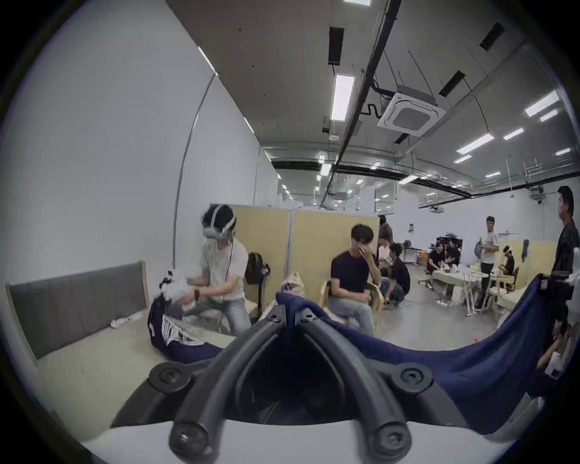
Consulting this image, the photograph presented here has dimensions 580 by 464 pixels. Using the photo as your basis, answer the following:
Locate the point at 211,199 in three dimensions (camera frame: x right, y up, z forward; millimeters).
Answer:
(-1018, 431, 2038)

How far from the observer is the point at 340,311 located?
4.455 ft

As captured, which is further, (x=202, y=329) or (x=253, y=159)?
(x=253, y=159)

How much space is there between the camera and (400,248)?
8.415 feet

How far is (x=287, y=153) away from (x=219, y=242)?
6.737m

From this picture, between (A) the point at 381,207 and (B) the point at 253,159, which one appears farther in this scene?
(A) the point at 381,207

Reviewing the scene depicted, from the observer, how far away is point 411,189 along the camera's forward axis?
660.6 cm

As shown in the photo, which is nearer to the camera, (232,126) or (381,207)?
(232,126)

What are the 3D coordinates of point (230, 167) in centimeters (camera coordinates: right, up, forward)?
(-92.5, 102.5, 246.4)

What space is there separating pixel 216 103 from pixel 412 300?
4.701 metres

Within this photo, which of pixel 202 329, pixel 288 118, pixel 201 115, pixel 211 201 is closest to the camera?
pixel 202 329

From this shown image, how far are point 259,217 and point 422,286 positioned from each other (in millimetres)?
4430

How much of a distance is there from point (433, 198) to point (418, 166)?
1787 mm

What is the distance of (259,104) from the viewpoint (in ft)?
15.242

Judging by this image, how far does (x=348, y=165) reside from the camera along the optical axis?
6.230 metres

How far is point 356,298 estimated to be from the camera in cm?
128.3

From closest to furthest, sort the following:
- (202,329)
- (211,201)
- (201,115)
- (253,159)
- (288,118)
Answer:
(202,329) → (201,115) → (211,201) → (253,159) → (288,118)

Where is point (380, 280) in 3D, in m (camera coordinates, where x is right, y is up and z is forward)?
(0.855, -0.450, 1.442)

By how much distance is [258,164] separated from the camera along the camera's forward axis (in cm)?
381.5

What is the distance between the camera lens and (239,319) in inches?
42.14

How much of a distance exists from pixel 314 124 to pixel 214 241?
6.285 meters

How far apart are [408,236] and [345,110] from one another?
640.5cm

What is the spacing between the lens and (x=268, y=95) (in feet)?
13.757
